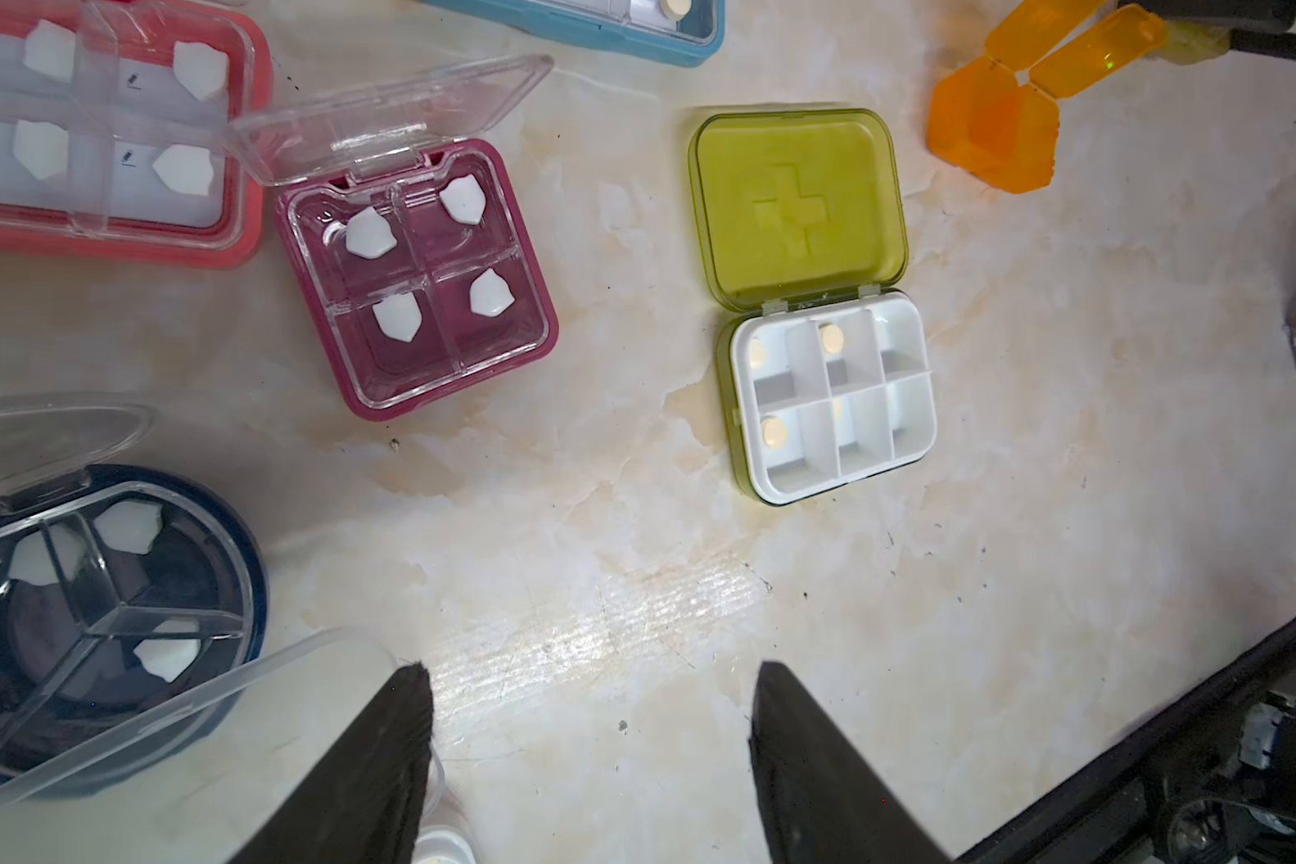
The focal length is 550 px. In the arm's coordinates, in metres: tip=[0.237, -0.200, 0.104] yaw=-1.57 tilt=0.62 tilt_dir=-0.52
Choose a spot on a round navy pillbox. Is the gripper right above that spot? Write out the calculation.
Round navy pillbox: pixel (72, 625)
Spot straight below the gripper: (488, 575)
Error right in the image ≈ -0.104 m
Error up in the image ≈ 0.000 m
Image right, in the arm's axes = (cos(yaw), sin(yaw)) = (cos(-1.57), sin(-1.57)) = (0.001, -1.000)
Image up, in the arm's axes = (-sin(yaw), cos(yaw)) = (1.000, 0.001)
Move = error right · image right + error up · image up = -0.104 · (0.001, -1.000) + 0.000 · (1.000, 0.001) = (0.000, 0.104) m
New position = tip + move = (0.237, -0.200) + (0.000, 0.104) = (0.237, -0.096) m
Length of the move = √(0.000² + 0.104²) = 0.104 m
Lined up (within 0.02 m)? 0.104 ≥ 0.02, so no
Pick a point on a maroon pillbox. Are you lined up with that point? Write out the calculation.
Maroon pillbox: pixel (417, 276)
Spot straight below the gripper: (488, 575)
Error right in the image ≈ -0.024 m
Error up in the image ≈ 0.089 m
Image right, in the arm's axes = (cos(yaw), sin(yaw)) = (cos(-1.57), sin(-1.57)) = (0.001, -1.000)
Image up, in the arm's axes = (-sin(yaw), cos(yaw)) = (1.000, 0.001)
Move = error right · image right + error up · image up = -0.024 · (0.001, -1.000) + 0.089 · (1.000, 0.001) = (0.089, 0.024) m
New position = tip + move = (0.237, -0.200) + (0.089, 0.024) = (0.326, -0.176) m
Length of the move = √(0.089² + 0.024²) = 0.092 m
Lined up (within 0.02 m)? 0.092 ≥ 0.02, so no
